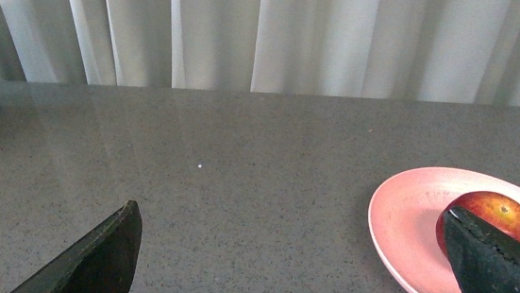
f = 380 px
**Question:** Is the apple located at [496, 208] on the left-hand side of the gripper? (yes/no)
**Answer:** No.

**Question:** Looking at this image, would you say the plate located at [407, 203] sits to the right of the gripper? (yes/no)
**Answer:** Yes.

**Question:** Along the gripper's pointing axis, does a displacement of 60cm bring the fingertips beyond the plane level with the plate located at [407, 203]? (yes/no)
**Answer:** Yes.

